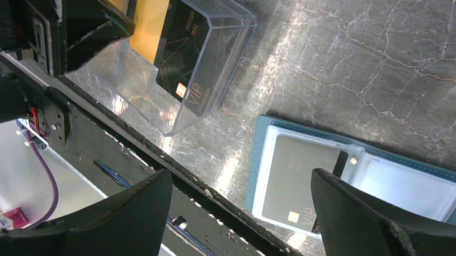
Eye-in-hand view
(1) How close are the fingertips to the wallet near (428, 190), distance-wise, in cm? No need to be exact. Answer in JSON.
Solution: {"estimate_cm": 13}
